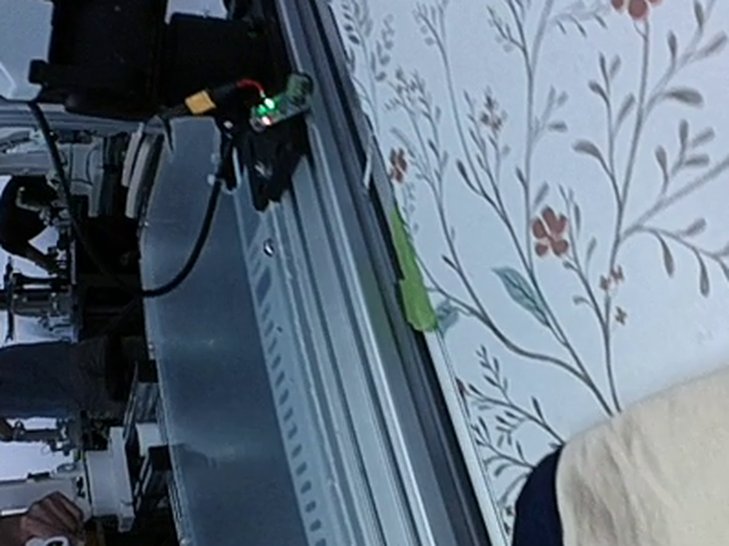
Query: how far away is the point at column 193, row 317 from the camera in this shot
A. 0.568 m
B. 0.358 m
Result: A
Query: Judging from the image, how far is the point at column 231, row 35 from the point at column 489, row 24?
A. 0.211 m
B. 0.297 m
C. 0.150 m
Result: A
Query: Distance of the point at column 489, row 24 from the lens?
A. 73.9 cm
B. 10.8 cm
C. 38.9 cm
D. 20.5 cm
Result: D
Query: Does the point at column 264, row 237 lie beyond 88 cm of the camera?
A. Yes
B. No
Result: B
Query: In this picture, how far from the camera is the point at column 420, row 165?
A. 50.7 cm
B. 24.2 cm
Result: B
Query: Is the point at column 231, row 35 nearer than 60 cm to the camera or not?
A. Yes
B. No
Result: A
